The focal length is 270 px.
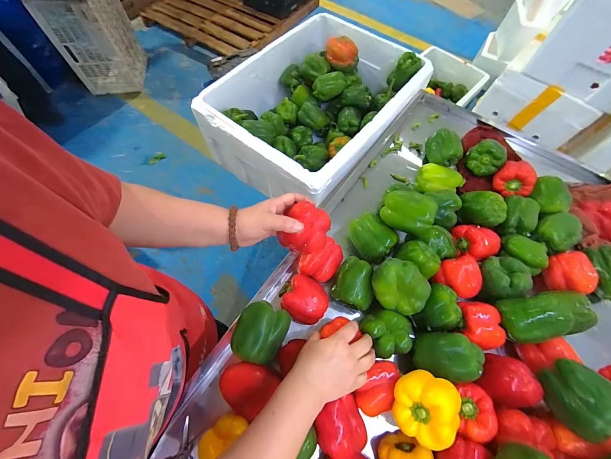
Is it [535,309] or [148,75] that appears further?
[148,75]

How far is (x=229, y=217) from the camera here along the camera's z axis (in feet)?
1.31

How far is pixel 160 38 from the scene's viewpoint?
2.12 metres

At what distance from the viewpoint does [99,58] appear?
1.75m

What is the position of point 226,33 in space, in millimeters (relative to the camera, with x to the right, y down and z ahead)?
(-587, -1449, 1997)

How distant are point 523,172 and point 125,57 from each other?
7.464 ft

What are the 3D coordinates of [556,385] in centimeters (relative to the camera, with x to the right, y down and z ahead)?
(37.8, 23.4, 41.1)

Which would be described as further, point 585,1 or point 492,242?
point 585,1

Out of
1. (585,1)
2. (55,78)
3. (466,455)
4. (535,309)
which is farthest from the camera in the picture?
(55,78)

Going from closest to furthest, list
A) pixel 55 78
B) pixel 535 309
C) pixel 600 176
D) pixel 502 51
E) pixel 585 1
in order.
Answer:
pixel 535 309 < pixel 600 176 < pixel 585 1 < pixel 55 78 < pixel 502 51

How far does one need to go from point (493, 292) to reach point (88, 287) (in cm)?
61.6

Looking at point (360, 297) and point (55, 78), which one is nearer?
point (360, 297)

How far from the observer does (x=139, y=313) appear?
24.6 cm

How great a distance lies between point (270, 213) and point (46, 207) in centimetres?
25.0

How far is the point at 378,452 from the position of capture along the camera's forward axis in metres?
0.42

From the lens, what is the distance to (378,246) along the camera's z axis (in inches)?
21.21

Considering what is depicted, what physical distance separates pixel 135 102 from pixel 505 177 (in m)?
2.16

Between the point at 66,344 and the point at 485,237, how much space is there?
25.28 inches

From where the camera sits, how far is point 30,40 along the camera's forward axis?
1627mm

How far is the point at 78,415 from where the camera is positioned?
0.656ft

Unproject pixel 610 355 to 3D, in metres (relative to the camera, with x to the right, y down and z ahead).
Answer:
(0.589, 0.243, 0.527)

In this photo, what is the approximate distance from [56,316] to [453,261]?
0.57m

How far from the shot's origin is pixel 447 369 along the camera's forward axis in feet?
1.40
